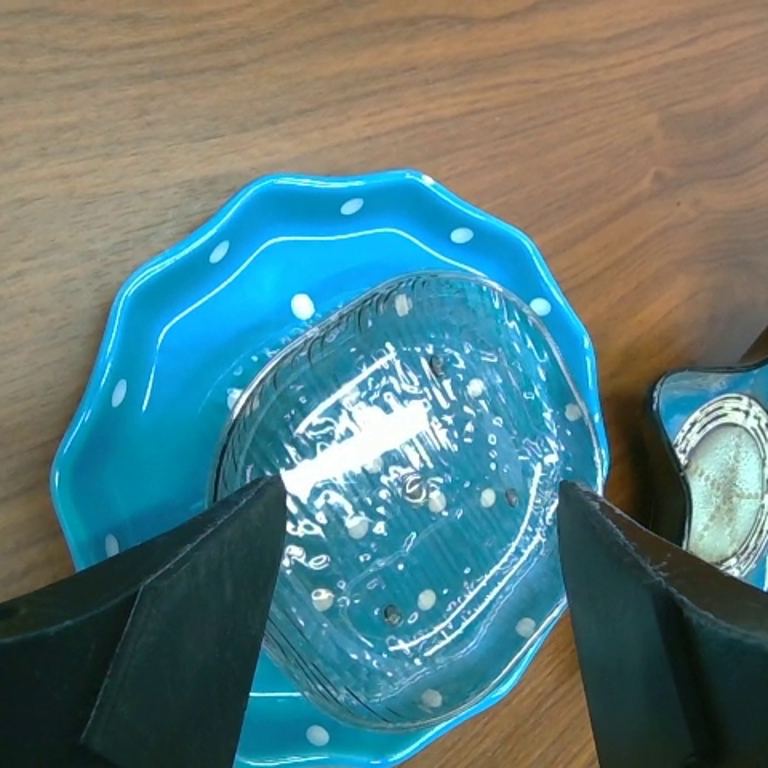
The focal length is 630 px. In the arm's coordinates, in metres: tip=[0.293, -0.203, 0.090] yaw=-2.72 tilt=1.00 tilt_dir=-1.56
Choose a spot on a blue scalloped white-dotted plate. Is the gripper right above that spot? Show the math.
Blue scalloped white-dotted plate: at (301, 244)
Spot straight below the gripper: (339, 474)
Gap right in the image ≈ -0.008 m
Gap up in the image ≈ 0.072 m
Image right, in the arm's axes = (cos(yaw), sin(yaw)) = (cos(-2.72), sin(-2.72)) = (-0.912, -0.409)
Image up, in the arm's axes = (-sin(yaw), cos(yaw)) = (0.409, -0.912)
Move = gap right × image right + gap up × image up = -0.008 × (-0.912, -0.409) + 0.072 × (0.409, -0.912) = (0.037, -0.062) m
Goal = tip + move = (0.293, -0.203) + (0.037, -0.062) = (0.330, -0.265) m
Length of the move = √(0.037² + (-0.062)²) = 0.072 m
Lined up (within 0.02 m)? 0.072 ≥ 0.02, so no
